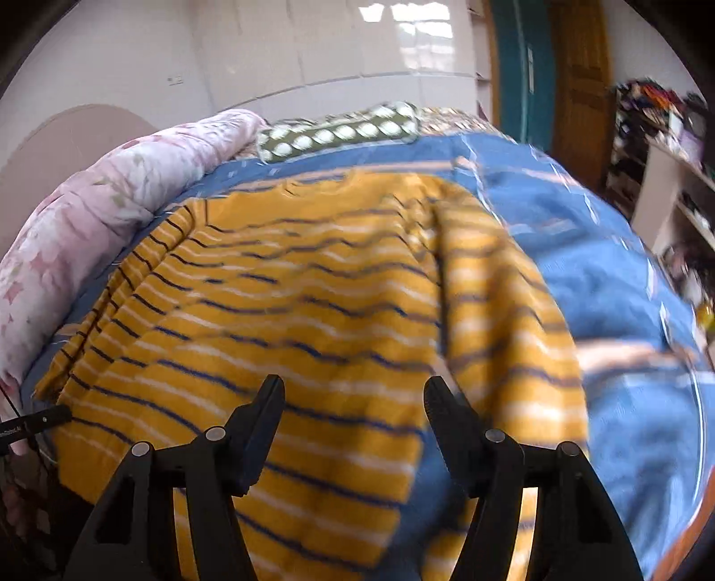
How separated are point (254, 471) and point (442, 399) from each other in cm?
6.7

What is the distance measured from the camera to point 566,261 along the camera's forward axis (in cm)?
20.2

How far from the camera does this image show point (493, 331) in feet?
0.538

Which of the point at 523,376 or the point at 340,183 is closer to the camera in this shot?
the point at 523,376

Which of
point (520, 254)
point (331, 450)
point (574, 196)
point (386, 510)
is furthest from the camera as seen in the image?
point (574, 196)

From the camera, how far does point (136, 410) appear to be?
0.163 metres

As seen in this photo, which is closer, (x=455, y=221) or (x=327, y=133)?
(x=455, y=221)

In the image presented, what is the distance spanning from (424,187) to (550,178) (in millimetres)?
252

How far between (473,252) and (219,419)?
23.1cm

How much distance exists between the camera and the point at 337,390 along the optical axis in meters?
0.161

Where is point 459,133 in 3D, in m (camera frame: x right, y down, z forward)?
(0.280, -0.459, 0.581)

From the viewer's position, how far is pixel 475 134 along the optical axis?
0.562 metres

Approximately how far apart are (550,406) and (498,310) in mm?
76

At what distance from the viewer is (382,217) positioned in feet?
0.895

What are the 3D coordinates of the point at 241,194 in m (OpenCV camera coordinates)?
(-0.205, -0.208, 0.444)

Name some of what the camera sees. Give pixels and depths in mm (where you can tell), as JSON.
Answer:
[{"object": "sweater", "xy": [291, 322], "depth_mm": 205}, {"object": "bedspread", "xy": [603, 291]}]

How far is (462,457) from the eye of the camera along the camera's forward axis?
2.56 inches

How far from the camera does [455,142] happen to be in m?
0.494
